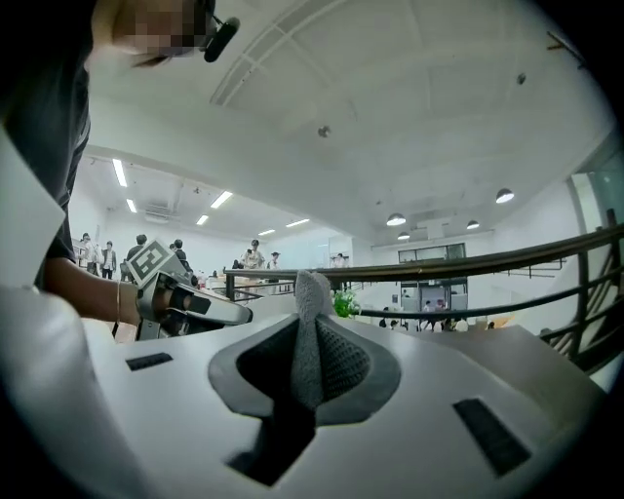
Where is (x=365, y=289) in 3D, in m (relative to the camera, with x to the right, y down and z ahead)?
(2.246, 1.793, 5.500)

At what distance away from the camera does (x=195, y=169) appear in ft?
5.046

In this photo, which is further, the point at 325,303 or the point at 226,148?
the point at 226,148

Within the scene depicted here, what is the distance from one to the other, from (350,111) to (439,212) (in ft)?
18.451

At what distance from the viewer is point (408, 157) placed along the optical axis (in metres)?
2.909

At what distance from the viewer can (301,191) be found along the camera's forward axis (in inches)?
119.09

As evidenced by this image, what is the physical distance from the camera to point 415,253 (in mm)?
6255

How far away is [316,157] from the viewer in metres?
3.128

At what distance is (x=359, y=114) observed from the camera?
6.797 ft

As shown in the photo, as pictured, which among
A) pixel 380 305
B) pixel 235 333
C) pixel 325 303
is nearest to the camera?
pixel 235 333

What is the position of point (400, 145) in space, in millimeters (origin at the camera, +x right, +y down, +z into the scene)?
(2060, -2229, 2628)

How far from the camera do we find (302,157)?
2918 millimetres

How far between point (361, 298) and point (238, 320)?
5725 mm

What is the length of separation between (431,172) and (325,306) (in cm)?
508.3

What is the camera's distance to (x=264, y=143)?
2.262 meters

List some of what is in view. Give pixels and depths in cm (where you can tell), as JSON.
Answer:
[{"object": "hall", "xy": [255, 257]}, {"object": "cloth", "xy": [310, 341], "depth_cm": 9.3}]

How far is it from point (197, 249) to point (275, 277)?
6.226 m

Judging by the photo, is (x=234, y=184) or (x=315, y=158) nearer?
(x=234, y=184)
